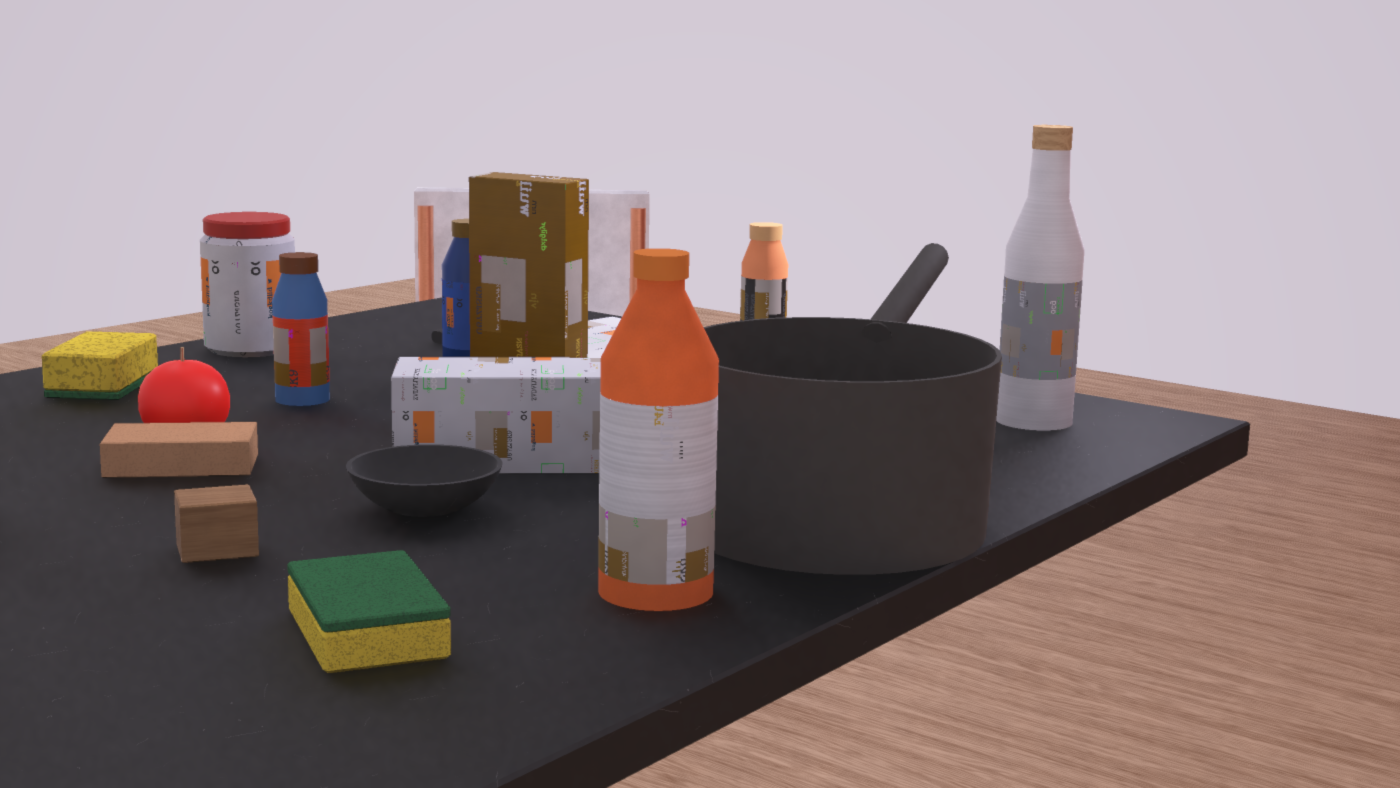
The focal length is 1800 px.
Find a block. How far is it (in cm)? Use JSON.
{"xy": [216, 523], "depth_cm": 103.9}
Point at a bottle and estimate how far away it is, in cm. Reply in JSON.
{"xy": [1042, 294], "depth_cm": 136.9}
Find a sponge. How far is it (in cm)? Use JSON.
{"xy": [368, 611], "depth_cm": 88.8}
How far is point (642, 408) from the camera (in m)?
0.953
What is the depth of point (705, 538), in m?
0.984
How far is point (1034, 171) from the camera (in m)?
1.370
